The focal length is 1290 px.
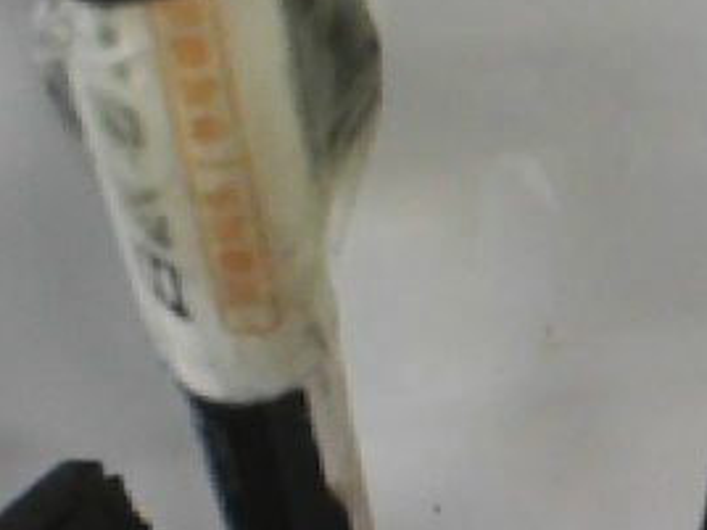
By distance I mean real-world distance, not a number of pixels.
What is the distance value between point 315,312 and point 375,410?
0.127 ft

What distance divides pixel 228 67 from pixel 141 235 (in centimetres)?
1.8

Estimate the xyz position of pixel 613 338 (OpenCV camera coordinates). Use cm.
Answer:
(3.1, 0.9, 15.3)

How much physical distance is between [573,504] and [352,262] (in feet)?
0.17

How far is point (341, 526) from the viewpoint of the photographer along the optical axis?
135mm

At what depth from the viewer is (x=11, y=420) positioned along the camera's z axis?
0.16 m

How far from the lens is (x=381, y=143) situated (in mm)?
135

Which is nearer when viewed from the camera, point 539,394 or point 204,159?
point 204,159

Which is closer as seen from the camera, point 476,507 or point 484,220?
point 484,220

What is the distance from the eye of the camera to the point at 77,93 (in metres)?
0.11

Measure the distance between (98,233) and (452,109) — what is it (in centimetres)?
4.1

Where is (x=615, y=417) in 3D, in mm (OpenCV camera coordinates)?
(33, 19, 161)

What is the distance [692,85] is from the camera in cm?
13.2

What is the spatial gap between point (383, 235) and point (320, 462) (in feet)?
0.09

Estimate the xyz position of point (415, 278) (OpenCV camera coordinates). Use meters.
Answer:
(0.007, 0.001, 0.146)

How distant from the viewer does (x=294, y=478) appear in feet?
0.42

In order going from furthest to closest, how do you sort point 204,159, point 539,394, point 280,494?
point 539,394, point 280,494, point 204,159

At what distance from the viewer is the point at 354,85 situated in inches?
4.99

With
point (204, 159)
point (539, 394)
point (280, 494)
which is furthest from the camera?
point (539, 394)

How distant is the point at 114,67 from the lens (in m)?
0.10

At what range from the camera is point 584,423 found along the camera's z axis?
16.1cm

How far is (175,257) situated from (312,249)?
0.56 inches

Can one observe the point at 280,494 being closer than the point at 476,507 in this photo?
Yes
